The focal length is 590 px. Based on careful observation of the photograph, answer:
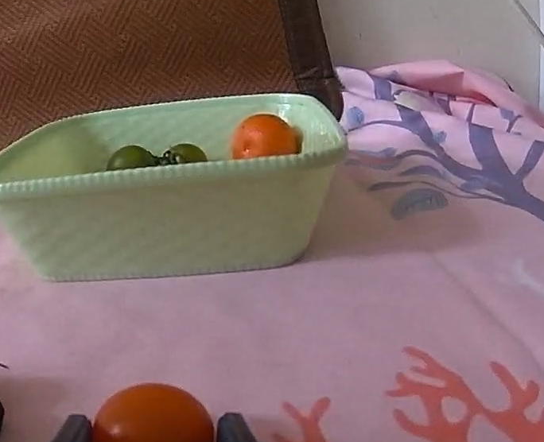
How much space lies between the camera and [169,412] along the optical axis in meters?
0.128

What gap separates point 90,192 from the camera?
22.7 centimetres

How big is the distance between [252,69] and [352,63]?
10.0cm

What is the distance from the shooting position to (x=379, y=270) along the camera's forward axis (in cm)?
25.1

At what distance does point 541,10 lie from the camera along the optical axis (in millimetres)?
550

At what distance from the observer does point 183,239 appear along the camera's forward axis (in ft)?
0.804

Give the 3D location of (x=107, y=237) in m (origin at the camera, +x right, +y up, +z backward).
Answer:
(-0.068, -0.006, -0.242)

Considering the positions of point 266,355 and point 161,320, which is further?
point 161,320

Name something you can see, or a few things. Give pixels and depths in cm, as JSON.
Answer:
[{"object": "glossy orange fruit", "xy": [153, 436], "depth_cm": 12.4}]

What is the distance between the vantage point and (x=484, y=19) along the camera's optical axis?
1.802 feet

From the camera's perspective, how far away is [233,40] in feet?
1.625

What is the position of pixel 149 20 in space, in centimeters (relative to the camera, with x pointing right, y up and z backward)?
(-9.7, 17.1, -47.6)

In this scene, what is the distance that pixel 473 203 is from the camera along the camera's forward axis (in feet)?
1.051

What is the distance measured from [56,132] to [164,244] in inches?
6.24

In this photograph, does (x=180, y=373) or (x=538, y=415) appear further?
(x=180, y=373)

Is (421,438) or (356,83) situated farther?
(356,83)

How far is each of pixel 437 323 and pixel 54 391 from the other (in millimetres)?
139

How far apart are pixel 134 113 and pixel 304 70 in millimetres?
191
